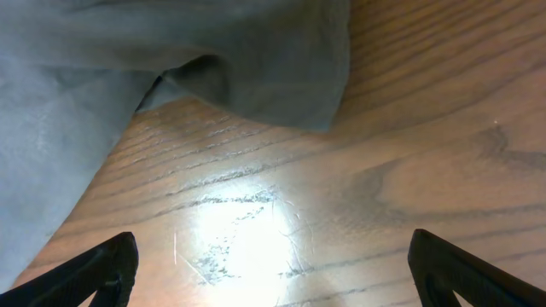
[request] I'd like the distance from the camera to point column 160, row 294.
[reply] 0.169 m
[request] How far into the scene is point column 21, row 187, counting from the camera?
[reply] 0.154 m
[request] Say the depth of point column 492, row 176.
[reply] 0.152 m
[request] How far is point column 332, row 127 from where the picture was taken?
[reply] 0.146 m
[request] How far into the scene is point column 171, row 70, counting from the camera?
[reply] 0.139 m
